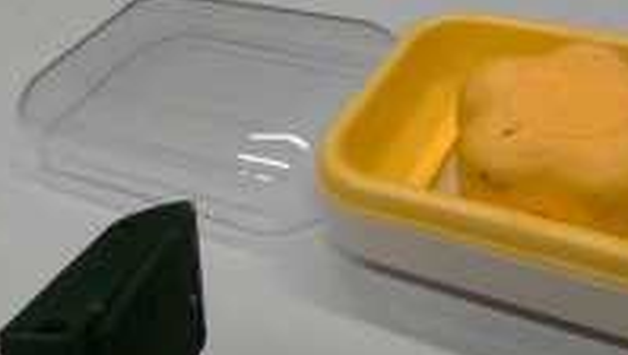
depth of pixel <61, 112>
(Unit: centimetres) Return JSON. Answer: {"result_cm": 29.2}
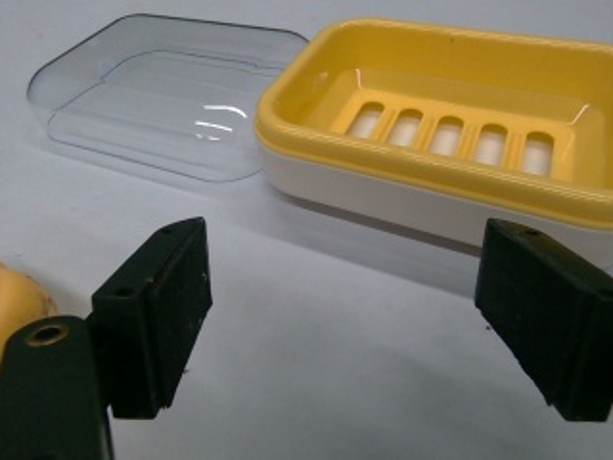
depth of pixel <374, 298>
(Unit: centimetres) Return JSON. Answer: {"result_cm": 13.4}
